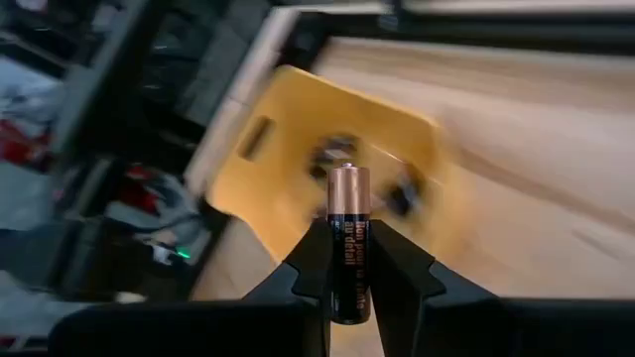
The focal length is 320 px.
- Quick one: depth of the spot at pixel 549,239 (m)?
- 0.187 meters
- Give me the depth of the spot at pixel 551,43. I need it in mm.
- 220 millimeters
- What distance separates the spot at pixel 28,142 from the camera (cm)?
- 151.6 centimeters
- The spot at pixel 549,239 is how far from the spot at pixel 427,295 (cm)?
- 16.9 centimeters
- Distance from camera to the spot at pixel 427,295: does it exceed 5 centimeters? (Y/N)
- Y
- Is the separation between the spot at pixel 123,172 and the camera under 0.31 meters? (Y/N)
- N
